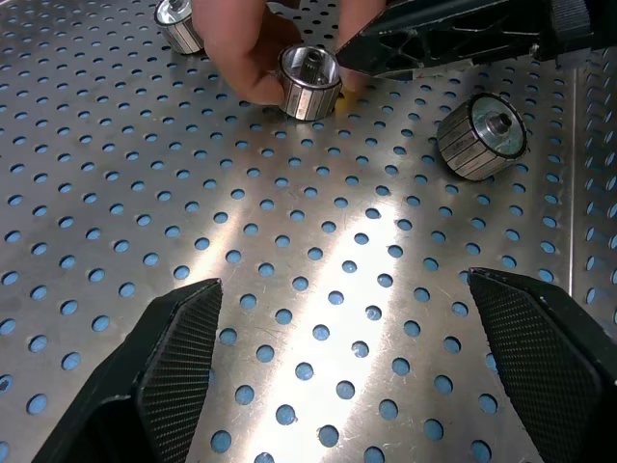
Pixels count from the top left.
> Which is the more faraway one, pixel (145, 314) or pixel (453, 373)?
pixel (453, 373)
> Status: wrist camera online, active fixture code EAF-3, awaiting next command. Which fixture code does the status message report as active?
The active fixture code is EAF-3.
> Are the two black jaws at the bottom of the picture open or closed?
Open
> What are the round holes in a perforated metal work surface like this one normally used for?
Letting air or liquid through
> Please tell me whether pixel (553, 437) or pixel (52, 241) is farther from the camera.
pixel (52, 241)
> So how far away from us is the roller @ (309, 82) in this picture? Give it in cm. Roughly is fine. Say it as you would aloud.
twenty centimetres
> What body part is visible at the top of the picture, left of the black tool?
A person's hand
